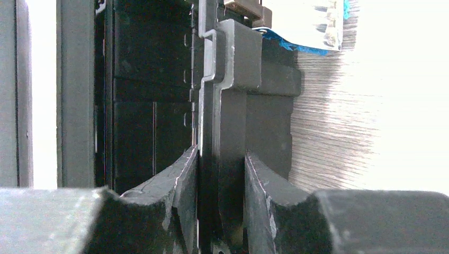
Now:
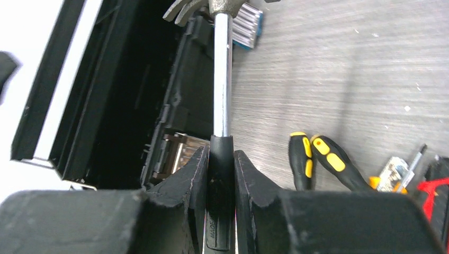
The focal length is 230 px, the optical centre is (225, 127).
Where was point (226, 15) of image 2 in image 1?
out of view
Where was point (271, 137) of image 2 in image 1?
hidden
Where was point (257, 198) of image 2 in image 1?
on the gripper
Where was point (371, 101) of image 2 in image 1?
out of view
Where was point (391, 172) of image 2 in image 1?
out of view
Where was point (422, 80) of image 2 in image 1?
out of view
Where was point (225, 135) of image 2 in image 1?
moved
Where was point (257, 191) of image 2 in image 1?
on the gripper
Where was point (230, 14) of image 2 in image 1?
out of view
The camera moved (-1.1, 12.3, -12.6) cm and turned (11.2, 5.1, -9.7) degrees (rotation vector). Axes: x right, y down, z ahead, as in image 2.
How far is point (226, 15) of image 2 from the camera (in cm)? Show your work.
Match in image 1: out of view, so can't triangulate
Depth ≈ 12.0 cm
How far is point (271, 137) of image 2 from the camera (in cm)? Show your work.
Match in image 1: hidden, so can't triangulate
Depth ≈ 30.5 cm
